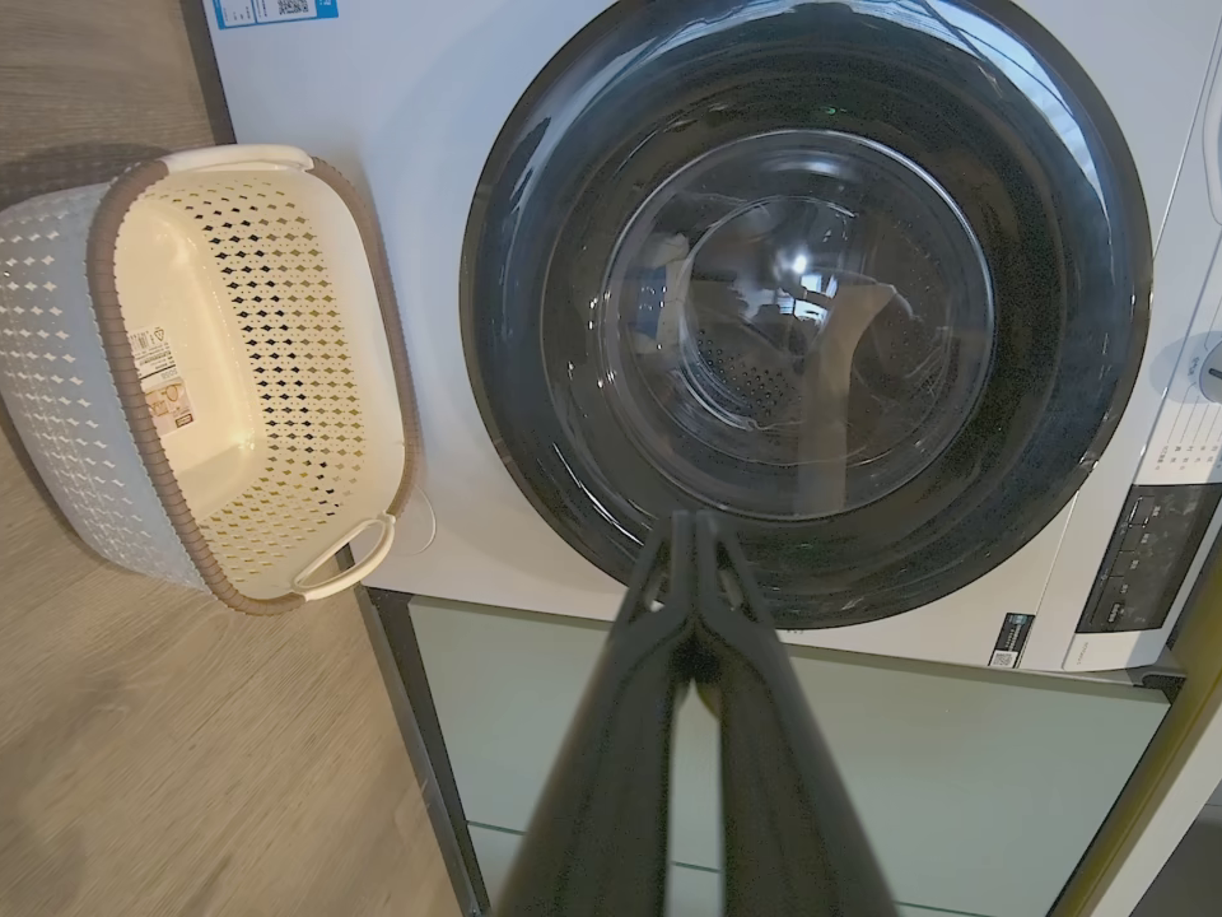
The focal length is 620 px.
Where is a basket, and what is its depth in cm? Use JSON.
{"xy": [178, 288], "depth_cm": 46.4}
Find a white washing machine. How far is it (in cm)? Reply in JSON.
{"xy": [789, 227], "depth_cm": 44.7}
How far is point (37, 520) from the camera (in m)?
0.379
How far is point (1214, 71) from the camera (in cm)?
35.5
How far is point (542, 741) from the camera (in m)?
0.723
